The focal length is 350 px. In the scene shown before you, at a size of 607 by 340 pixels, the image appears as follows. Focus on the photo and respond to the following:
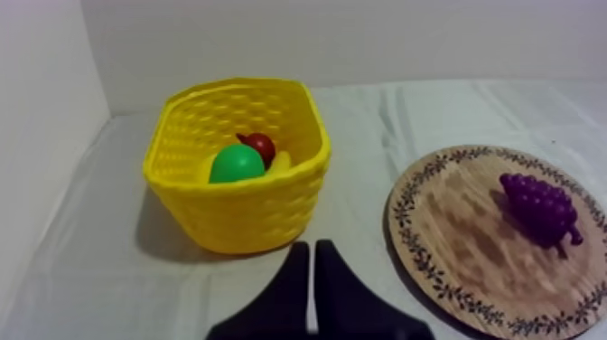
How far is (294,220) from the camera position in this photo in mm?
368

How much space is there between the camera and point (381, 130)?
1.858 ft

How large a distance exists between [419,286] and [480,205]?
156 millimetres

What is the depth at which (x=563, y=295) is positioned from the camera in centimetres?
28.7

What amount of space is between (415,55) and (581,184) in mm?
424

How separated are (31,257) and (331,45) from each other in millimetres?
647

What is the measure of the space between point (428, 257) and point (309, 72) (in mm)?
460

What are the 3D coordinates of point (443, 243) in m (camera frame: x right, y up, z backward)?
(0.161, -0.081, -0.371)

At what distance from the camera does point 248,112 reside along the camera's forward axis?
0.509m

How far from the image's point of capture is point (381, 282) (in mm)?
347

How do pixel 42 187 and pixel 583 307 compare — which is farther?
pixel 42 187

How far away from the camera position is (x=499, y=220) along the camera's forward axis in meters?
0.393

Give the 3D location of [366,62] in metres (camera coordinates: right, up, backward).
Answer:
(0.130, 0.226, -0.686)

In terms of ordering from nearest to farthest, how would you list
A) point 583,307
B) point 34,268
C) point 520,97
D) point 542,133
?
point 583,307, point 34,268, point 542,133, point 520,97

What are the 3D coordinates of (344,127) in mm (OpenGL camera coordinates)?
(70, 77, -586)

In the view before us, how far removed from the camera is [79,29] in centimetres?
53.8

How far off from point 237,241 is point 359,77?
0.473 metres

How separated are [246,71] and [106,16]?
31.7 cm

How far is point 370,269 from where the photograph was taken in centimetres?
36.1

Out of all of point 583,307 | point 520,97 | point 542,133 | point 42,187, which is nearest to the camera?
point 583,307

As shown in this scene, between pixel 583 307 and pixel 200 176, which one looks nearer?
pixel 583 307

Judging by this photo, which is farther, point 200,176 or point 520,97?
point 520,97

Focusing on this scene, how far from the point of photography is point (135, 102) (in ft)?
2.218
